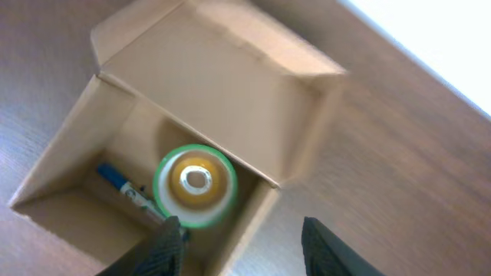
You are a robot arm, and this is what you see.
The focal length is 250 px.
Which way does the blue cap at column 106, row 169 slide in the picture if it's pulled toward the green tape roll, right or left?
Right.
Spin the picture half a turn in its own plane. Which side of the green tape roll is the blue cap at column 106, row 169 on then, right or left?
Right.
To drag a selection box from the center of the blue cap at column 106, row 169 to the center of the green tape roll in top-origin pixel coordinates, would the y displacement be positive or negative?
Positive.
